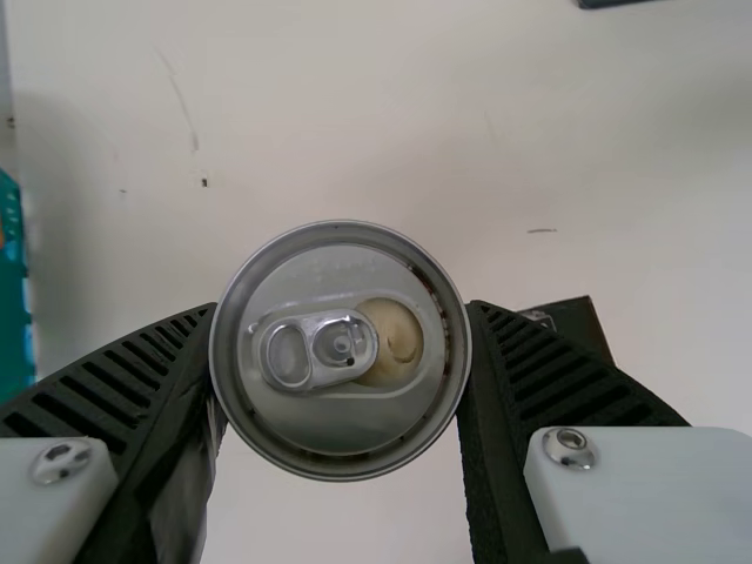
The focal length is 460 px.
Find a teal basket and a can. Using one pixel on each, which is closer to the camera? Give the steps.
Teal basket: at (17, 357), depth ≈ 28.0 cm
Can: at (341, 341), depth ≈ 10.0 cm
Depths: 10.0 < 28.0
Answer: can
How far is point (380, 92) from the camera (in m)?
0.375
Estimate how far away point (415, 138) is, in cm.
36.6
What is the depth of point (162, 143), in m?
0.347
